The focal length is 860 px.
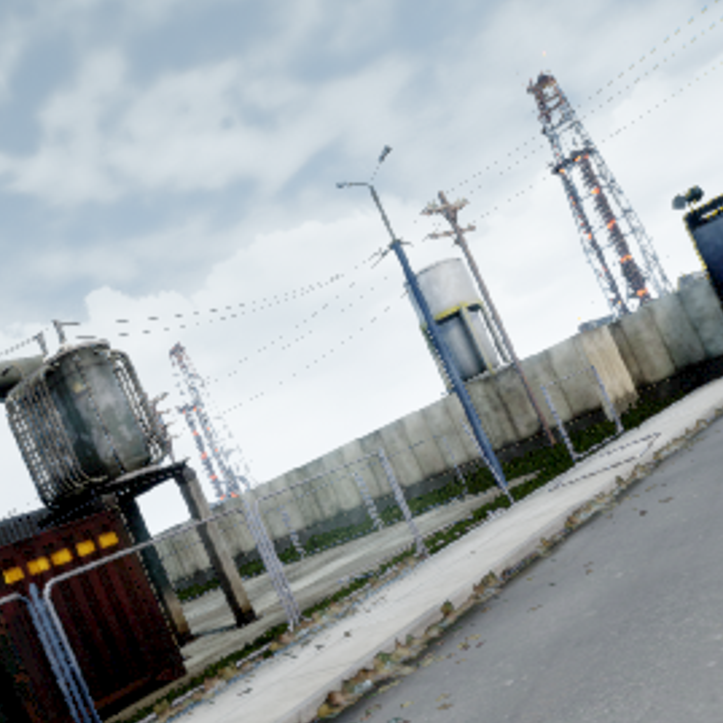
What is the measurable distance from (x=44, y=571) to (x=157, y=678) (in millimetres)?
2520

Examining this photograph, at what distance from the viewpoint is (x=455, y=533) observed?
1760cm

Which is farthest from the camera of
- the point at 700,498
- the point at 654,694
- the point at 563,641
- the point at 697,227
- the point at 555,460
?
the point at 697,227

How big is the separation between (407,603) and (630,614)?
4.63m

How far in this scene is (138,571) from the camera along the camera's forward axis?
1369 cm

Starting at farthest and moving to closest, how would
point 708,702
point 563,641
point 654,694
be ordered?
point 563,641 → point 654,694 → point 708,702

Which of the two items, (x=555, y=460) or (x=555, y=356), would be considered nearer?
(x=555, y=460)

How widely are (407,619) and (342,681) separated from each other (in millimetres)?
1931

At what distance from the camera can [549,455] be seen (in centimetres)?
2750

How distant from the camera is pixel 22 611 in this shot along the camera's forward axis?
11.9 metres

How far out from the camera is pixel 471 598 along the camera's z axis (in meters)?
10.8

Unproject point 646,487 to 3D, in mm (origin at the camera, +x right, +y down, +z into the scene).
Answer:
(4726, 2222, 14477)

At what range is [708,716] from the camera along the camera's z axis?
187 inches

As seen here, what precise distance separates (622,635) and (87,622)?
28.6ft

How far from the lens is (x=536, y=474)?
24.6m

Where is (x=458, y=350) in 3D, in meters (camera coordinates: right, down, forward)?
(6.04, -0.23, 55.83)

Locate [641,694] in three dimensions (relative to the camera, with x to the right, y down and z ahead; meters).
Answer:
(1.81, 2.20, 5.46)

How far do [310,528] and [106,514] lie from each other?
2817 cm

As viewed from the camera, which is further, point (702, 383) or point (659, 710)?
point (702, 383)

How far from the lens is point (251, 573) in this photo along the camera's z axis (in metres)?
34.1

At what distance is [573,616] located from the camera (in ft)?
26.5

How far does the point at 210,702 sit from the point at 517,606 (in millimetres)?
3797

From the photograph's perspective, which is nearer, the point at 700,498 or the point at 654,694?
the point at 654,694
